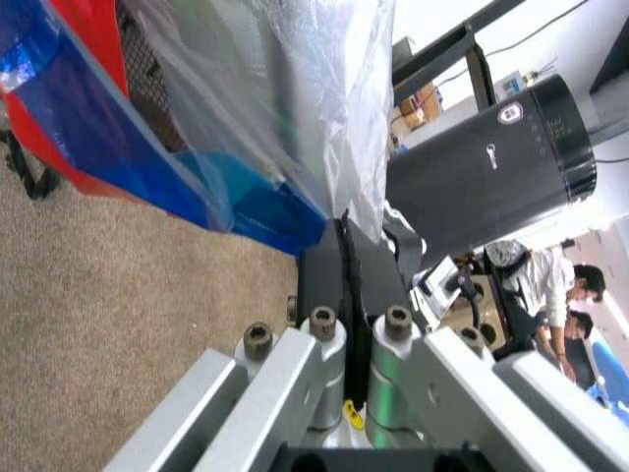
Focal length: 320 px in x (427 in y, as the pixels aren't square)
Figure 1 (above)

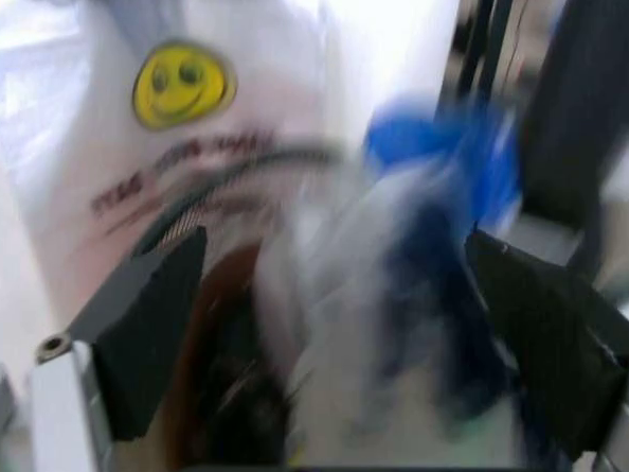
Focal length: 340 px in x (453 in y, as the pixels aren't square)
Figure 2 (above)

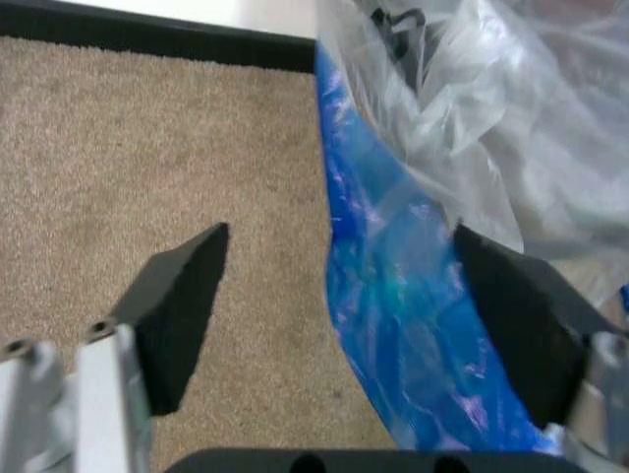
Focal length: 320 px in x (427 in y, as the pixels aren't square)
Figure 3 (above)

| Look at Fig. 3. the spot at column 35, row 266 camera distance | 35.6 centimetres |
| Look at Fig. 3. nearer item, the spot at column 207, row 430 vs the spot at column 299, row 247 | the spot at column 207, row 430 |
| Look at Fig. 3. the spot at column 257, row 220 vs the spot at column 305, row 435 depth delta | 6.1 centimetres |
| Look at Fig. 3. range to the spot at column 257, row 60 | 50.8 centimetres |
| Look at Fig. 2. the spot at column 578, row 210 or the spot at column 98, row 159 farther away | the spot at column 578, row 210 |
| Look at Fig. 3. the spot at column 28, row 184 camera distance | 37.6 centimetres |
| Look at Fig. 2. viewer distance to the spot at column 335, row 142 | 55.6 centimetres |
